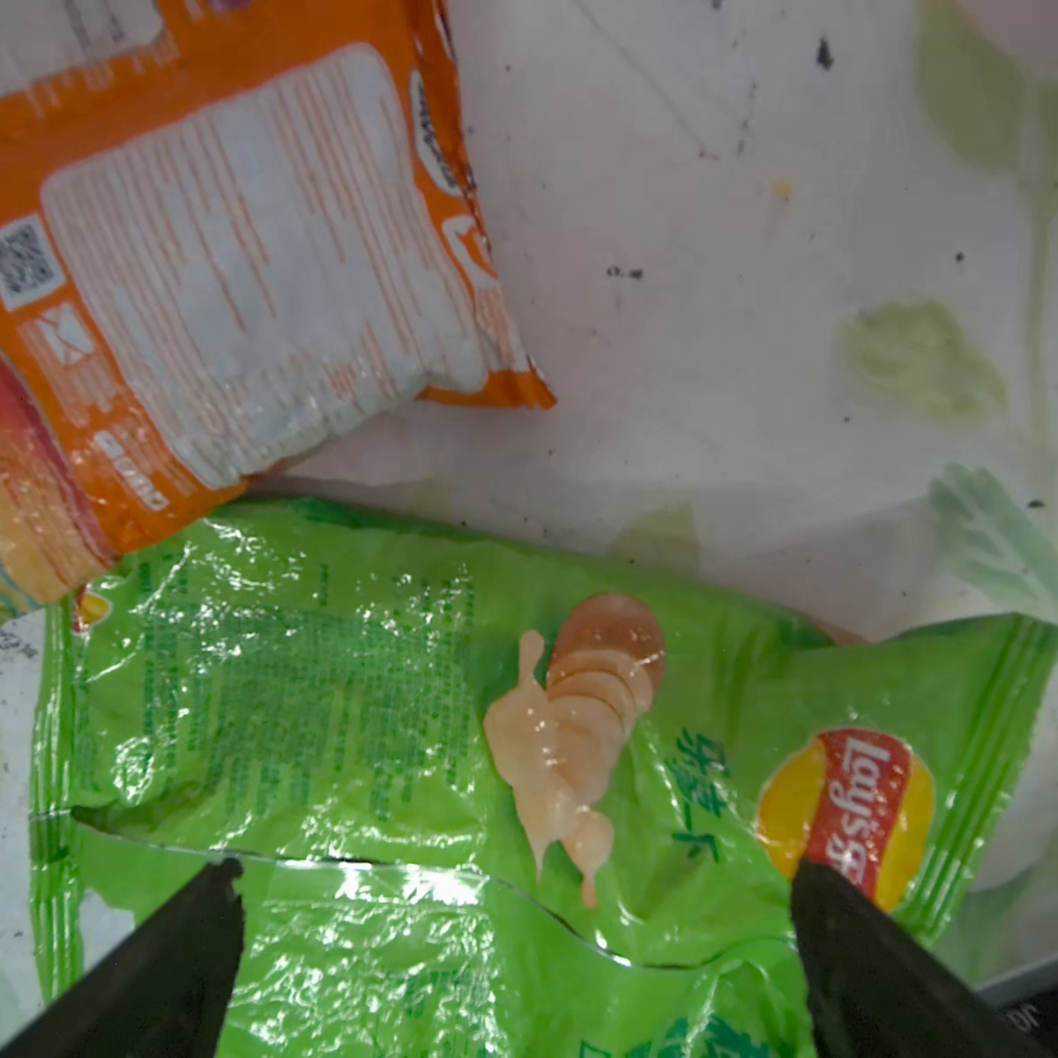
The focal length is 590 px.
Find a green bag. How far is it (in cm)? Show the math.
Location: (275, 677)
Opposite edges: (34, 739), (963, 891)
Apparent size = sqrt((963 - 34)^2 + (891 - 739)^2) = 941 px
Physical size: about 21.6 cm
Distance from the camera = focal length * physical size / apparent size = 590 * 21.6 / 941 = 13.5 cm
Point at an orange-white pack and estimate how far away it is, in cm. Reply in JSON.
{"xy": [115, 229], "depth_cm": 10.3}
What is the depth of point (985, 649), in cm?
11.9
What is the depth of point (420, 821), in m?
0.144
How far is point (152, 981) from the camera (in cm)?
7.1
